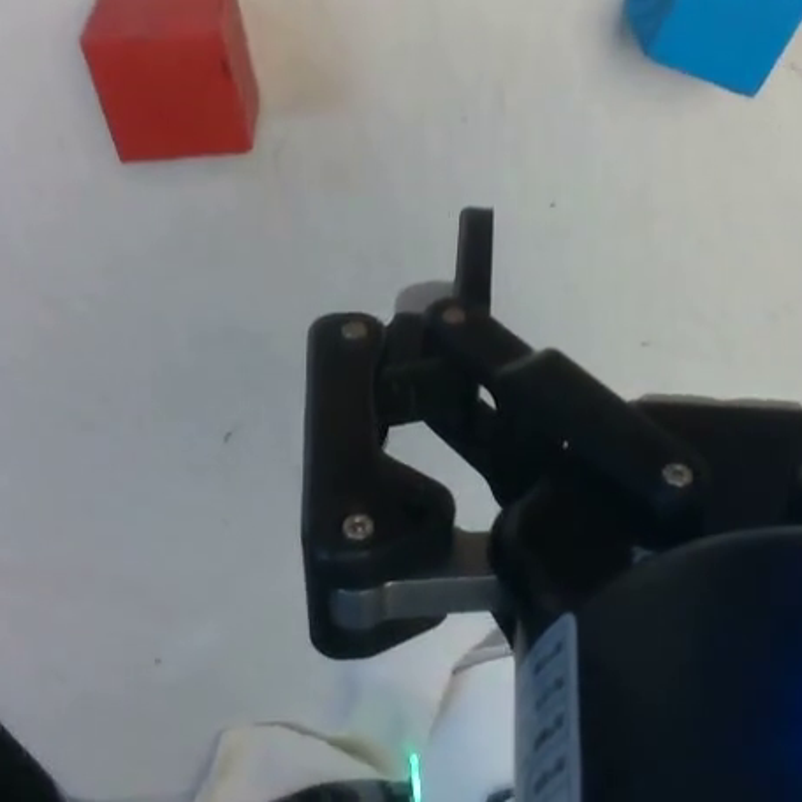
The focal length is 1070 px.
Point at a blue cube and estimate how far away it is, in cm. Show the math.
Location: (721, 20)
Endpoints: (625, 27), (797, 27)
Span in the image = 797 - 625 = 172 px
Real span: about 6.7 cm
Distance = focal length * real span / span in the image = 1070 * 6.7 / 172 = 41.7 cm
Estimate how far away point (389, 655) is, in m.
0.724
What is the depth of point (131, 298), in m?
0.506
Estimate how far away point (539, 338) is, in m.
0.554
